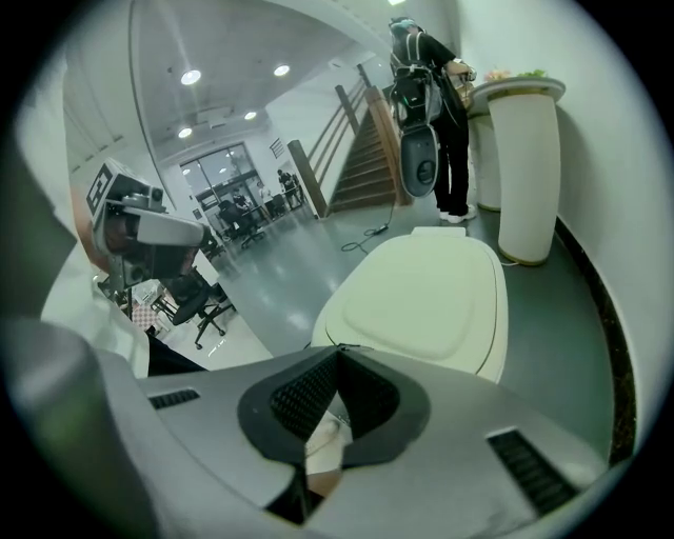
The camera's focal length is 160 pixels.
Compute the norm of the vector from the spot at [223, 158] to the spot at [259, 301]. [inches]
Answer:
256.2 inches
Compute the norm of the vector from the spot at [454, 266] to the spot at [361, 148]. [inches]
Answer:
143.6 inches
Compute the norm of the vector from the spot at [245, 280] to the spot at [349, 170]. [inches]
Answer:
106.7 inches
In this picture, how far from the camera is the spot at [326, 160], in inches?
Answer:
108.1 inches
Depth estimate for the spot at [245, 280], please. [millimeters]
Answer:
1813 millimeters
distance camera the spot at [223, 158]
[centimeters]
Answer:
455.8 centimeters
